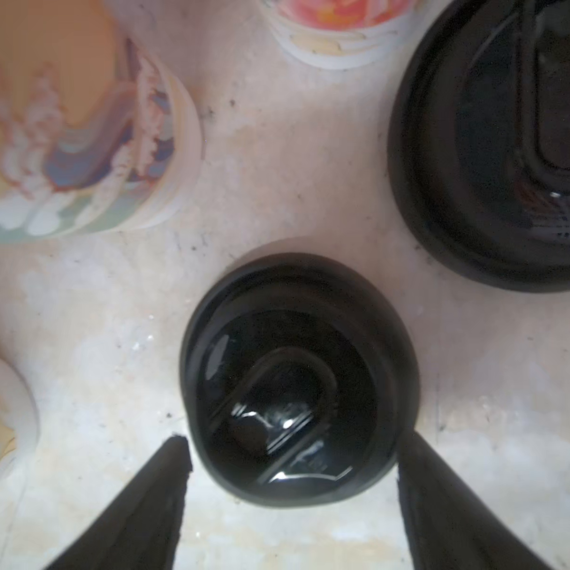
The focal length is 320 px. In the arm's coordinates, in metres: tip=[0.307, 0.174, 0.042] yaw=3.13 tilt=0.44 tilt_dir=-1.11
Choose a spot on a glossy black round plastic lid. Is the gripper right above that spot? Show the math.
Glossy black round plastic lid: at (300, 383)
Going straight down, the gripper lands at: (299, 439)
Offset right in the image ≈ 0.000 m
Offset up in the image ≈ 0.018 m
Image right, in the arm's axes = (cos(yaw), sin(yaw)) = (cos(3.13), sin(3.13)) = (-1.000, 0.012)
Image up, in the arm's axes = (-sin(yaw), cos(yaw)) = (-0.012, -1.000)
Move = offset right × image right + offset up × image up = 0.000 × (-1.000, 0.012) + 0.018 × (-0.012, -1.000) = (0.000, -0.018) m
Target = tip + move = (0.307, 0.174) + (0.000, -0.018) = (0.307, 0.156) m
Distance to move = √(0.000² + (-0.018)²) = 0.018 m
Lined up (within 0.02 m)? 0.018 < 0.02, so yes
